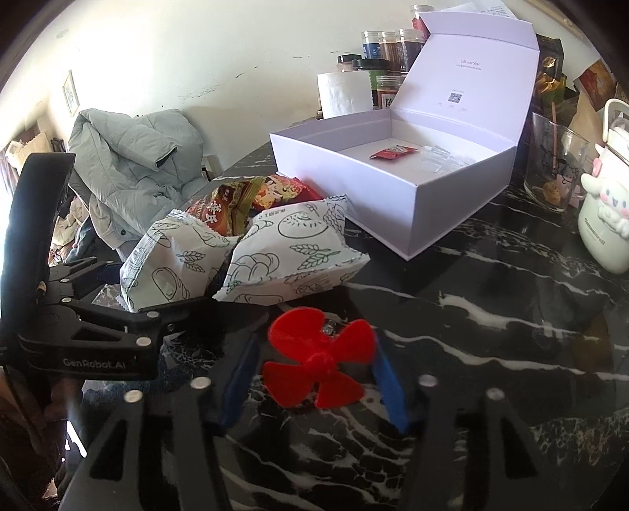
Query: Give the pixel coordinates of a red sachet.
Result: column 393, row 152
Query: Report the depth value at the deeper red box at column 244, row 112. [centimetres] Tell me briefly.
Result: This photo doesn't show any deeper red box.
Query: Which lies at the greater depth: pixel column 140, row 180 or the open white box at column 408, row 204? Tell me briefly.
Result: I think pixel column 140, row 180.
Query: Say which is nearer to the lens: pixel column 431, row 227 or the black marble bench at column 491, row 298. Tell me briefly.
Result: Closer: the black marble bench at column 491, row 298
